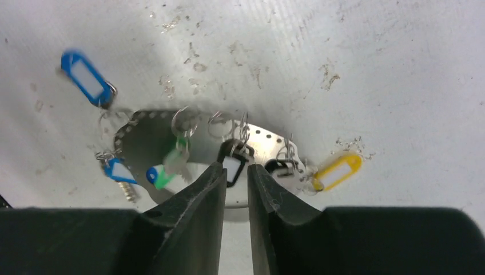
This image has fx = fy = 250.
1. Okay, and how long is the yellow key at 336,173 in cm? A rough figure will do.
5 centimeters or so.
